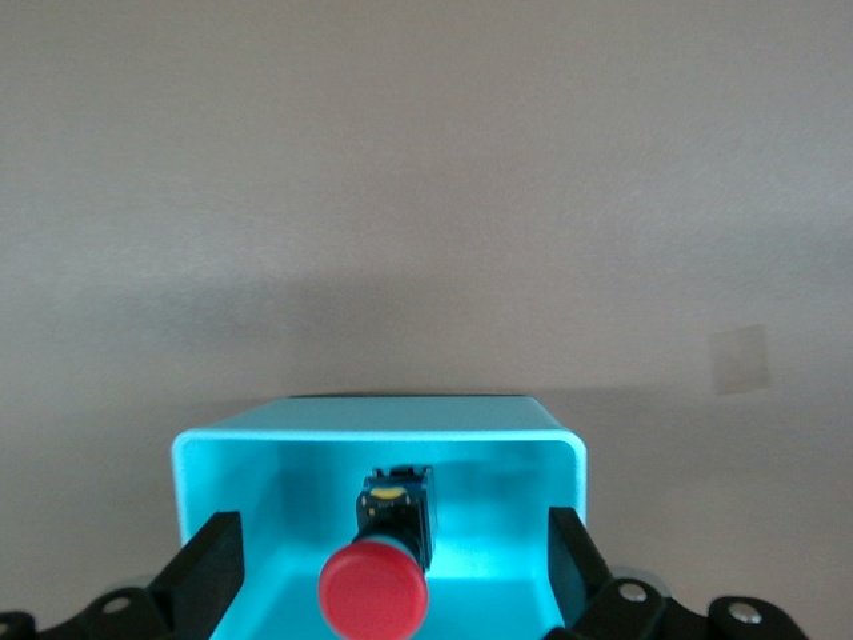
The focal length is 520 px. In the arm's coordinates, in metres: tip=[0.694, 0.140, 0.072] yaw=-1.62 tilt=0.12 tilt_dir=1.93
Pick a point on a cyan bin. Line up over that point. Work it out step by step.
Cyan bin: pixel (380, 418)
Where the gripper would land: (427, 434)
Error right in the image ≈ -0.012 m
Error up in the image ≈ 0.023 m
Image right, in the arm's axes = (cos(yaw), sin(yaw)) = (cos(-1.62), sin(-1.62)) = (-0.049, -0.999)
Image up, in the arm's axes = (-sin(yaw), cos(yaw)) = (0.999, -0.049)
Move = error right × image right + error up × image up = -0.012 × (-0.049, -0.999) + 0.023 × (0.999, -0.049) = (0.024, 0.011) m
New position = tip + move = (0.694, 0.140) + (0.024, 0.011) = (0.718, 0.151) m
Distance to move = √(0.024² + 0.011²) = 0.026 m
Already lined up (within 0.02 m)? 0.026 ≥ 0.02, so no
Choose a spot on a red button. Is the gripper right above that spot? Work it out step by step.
Red button: pixel (375, 590)
Where the gripper would land: (427, 434)
Error right in the image ≈ -0.010 m
Error up in the image ≈ -0.027 m
Image right, in the arm's axes = (cos(yaw), sin(yaw)) = (cos(-1.62), sin(-1.62)) = (-0.049, -0.999)
Image up, in the arm's axes = (-sin(yaw), cos(yaw)) = (0.999, -0.049)
Move = error right × image right + error up × image up = -0.010 × (-0.049, -0.999) + (-0.027) × (0.999, -0.049) = (-0.026, 0.011) m
New position = tip + move = (0.694, 0.140) + (-0.026, 0.011) = (0.668, 0.151) m
Distance to move = √((-0.026)² + 0.011²) = 0.028 m
Lined up (within 0.02 m)? 0.028 ≥ 0.02, so no
